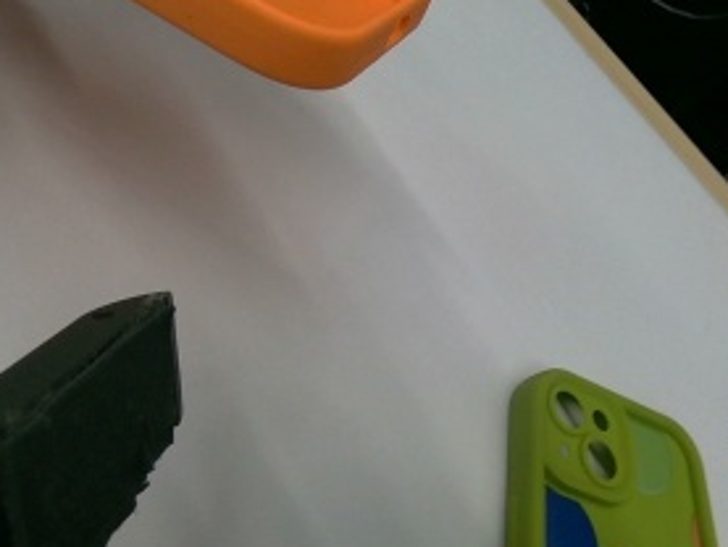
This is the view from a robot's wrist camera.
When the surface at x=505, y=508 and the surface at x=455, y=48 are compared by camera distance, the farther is the surface at x=455, y=48.
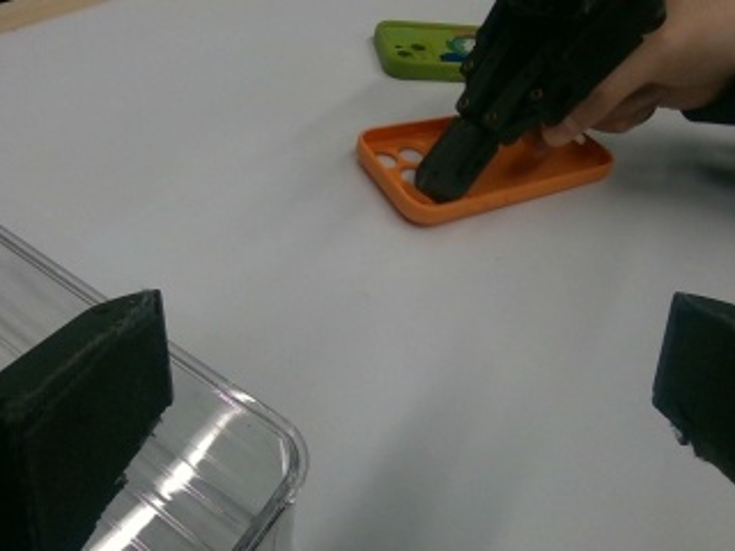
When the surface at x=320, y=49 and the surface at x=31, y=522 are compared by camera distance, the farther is the surface at x=320, y=49.
